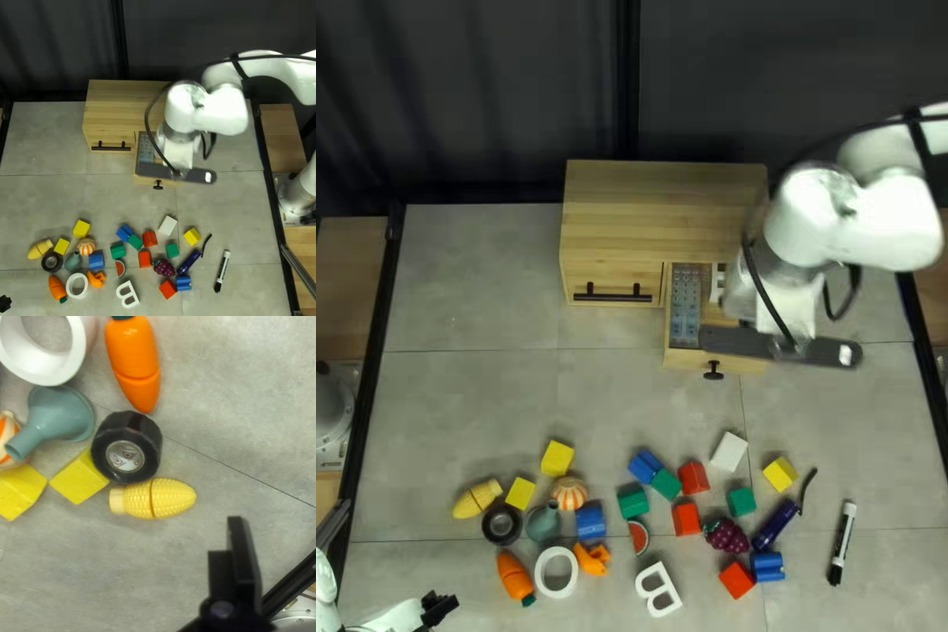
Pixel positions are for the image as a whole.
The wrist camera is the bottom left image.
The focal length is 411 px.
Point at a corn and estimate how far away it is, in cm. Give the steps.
Pixel: (153, 498)
Opposite edges: (108, 500), (196, 496)
Apparent span = √((196 - 108)² + (500 - 496)²) = 88 px
Real span ≈ 8.0 cm
Distance = focal length × real span / apparent span = 411 × 8.0 / 88 = 37.4 cm
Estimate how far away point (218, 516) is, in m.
0.42
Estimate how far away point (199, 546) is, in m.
0.45
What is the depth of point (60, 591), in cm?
51.0
